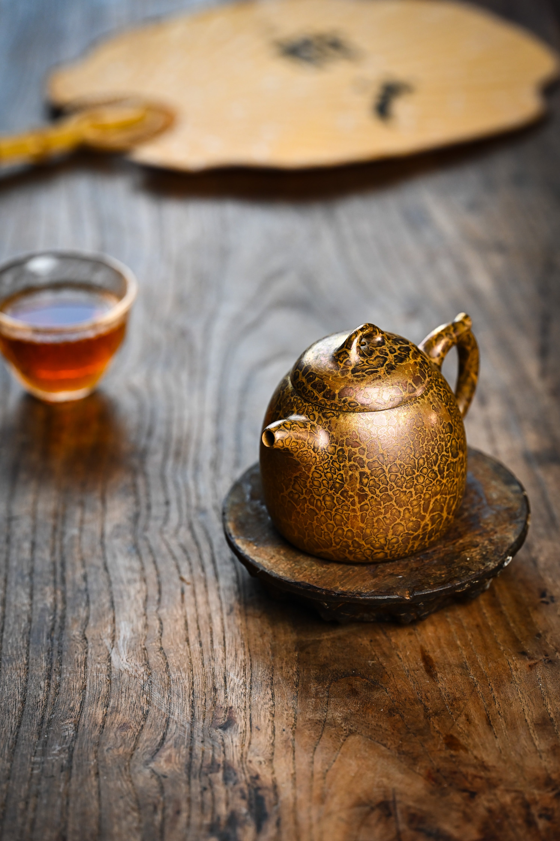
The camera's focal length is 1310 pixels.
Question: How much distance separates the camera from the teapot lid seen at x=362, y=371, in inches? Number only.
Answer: 18.6

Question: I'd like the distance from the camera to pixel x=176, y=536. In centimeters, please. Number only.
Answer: 55.6

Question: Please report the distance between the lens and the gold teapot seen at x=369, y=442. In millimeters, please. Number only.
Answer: 465

